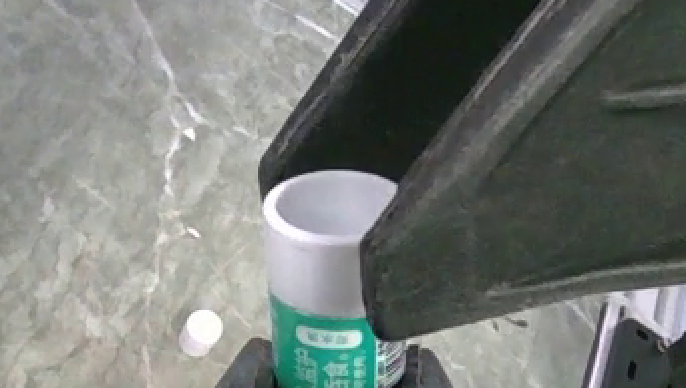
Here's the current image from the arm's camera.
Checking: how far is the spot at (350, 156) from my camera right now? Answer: About 12.8 centimeters
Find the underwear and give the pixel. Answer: I can't see the underwear here.
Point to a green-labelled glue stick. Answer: (333, 345)
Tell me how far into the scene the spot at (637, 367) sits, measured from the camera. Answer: About 60.4 centimeters
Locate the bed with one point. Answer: This photo doesn't show any bed.
